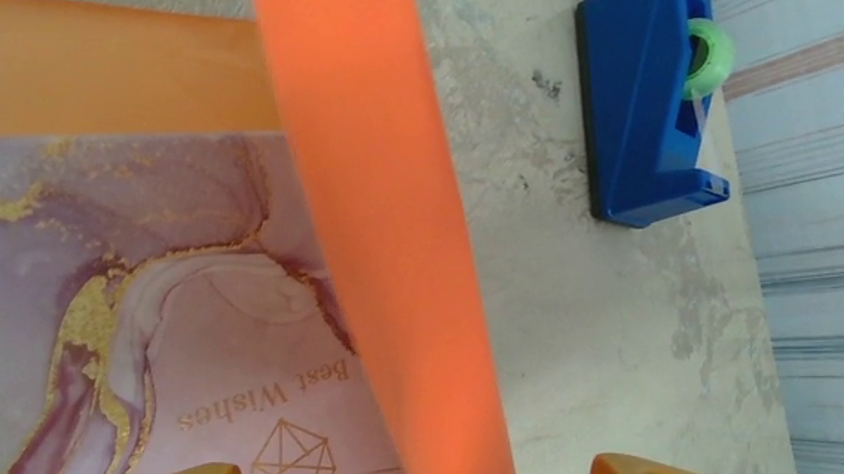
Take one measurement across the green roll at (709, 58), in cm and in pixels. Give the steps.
True span: about 4.5 cm
Endpoints: (706, 96), (713, 22)
Span in the image = sqrt((713 - 706)^2 + (96 - 22)^2) = 74 px
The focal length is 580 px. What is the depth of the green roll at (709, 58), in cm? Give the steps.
Distance = focal length * true span / span in the image = 580 * 4.5 / 74 = 35.3 cm
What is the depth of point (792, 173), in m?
0.603
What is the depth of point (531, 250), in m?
0.325
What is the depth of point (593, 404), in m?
0.348
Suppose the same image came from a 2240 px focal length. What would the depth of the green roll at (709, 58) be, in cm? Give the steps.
Distance = focal length * true span / span in the image = 2240 * 4.5 / 74 = 136.2 cm
